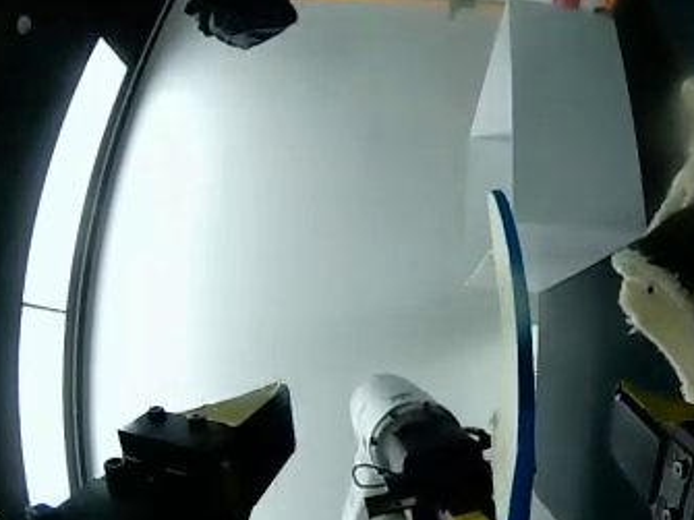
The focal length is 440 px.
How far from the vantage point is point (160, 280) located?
177.0cm

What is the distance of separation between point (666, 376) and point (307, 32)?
1.978 metres

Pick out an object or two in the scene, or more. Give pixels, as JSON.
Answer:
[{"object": "insole", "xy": [514, 371]}]

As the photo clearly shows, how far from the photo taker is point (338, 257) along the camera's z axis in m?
1.658

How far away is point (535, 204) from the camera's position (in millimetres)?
370

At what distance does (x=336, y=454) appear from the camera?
1.539 meters

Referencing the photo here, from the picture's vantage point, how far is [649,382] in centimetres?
31.9

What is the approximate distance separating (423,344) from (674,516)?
1543mm

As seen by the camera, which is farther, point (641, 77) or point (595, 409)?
point (595, 409)

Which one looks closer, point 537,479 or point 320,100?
point 537,479

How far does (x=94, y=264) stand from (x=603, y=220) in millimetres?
2095

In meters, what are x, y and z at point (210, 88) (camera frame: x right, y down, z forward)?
(-0.686, -0.786, 1.906)

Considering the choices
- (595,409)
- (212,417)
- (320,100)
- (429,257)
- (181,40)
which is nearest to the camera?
(212,417)

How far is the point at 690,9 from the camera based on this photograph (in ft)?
0.800

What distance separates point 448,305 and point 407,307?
15.3 centimetres

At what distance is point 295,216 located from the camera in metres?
1.710

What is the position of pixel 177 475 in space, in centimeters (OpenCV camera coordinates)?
(-3.6, 4.1, 7.4)

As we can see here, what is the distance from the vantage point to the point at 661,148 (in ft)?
1.050
